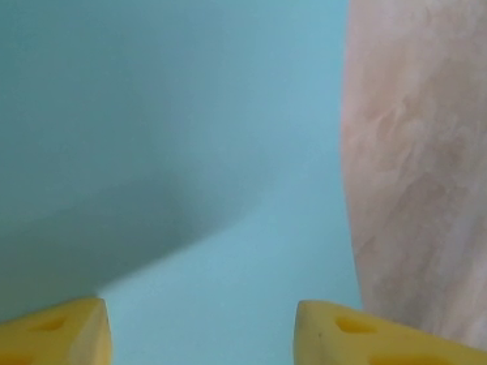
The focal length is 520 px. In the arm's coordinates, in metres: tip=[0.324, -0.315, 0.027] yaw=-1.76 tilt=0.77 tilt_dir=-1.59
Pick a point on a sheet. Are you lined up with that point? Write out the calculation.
Sheet: pixel (127, 80)
Spot straight below the gripper: (159, 294)
Error right in the image ≈ -0.005 m
Error up in the image ≈ 0.044 m
Image right, in the arm's axes = (cos(yaw), sin(yaw)) = (cos(-1.76), sin(-1.76)) = (-0.188, -0.982)
Image up, in the arm's axes = (-sin(yaw), cos(yaw)) = (0.982, -0.188)
Move = error right · image right + error up · image up = -0.005 · (-0.188, -0.982) + 0.044 · (0.982, -0.188) = (0.044, -0.003) m
Target = tip + move = (0.324, -0.315) + (0.044, -0.003) = (0.368, -0.318) m
Length of the move = √(0.044² + (-0.003)²) = 0.044 m
Lined up (within 0.02 m)? 0.044 ≥ 0.02, so no
